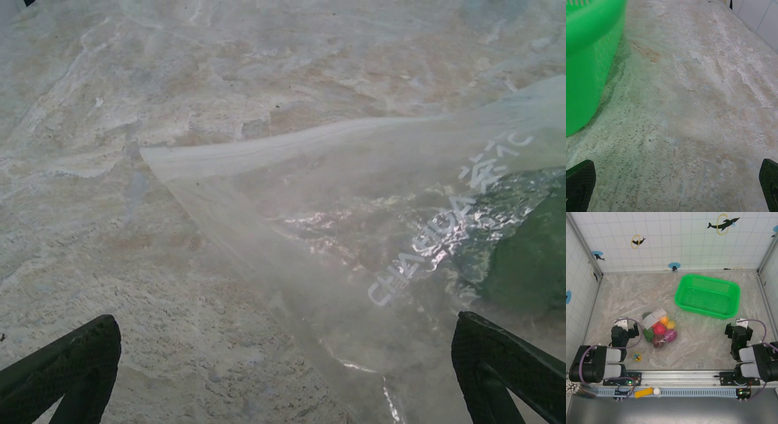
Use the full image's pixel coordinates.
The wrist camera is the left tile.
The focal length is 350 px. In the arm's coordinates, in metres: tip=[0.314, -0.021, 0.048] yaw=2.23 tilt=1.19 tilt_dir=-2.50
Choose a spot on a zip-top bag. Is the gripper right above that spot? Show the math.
Zip-top bag: pixel (354, 230)
Where the gripper would land: (279, 379)
Gap right in the image ≈ 0.037 m
Gap up in the image ≈ 0.071 m
Image right, in the arm's axes = (cos(yaw), sin(yaw)) = (cos(2.23), sin(2.23)) = (-0.612, 0.790)
Image up, in the arm's axes = (-sin(yaw), cos(yaw)) = (-0.790, -0.612)
Move = gap right × image right + gap up × image up = 0.037 × (-0.612, 0.790) + 0.071 × (-0.790, -0.612) = (-0.079, -0.014) m
New position = tip + move = (0.314, -0.021) + (-0.079, -0.014) = (0.235, -0.035) m
Length of the move = √((-0.079)² + (-0.014)²) = 0.080 m
Lined up (within 0.02 m)? 0.080 ≥ 0.02, so no
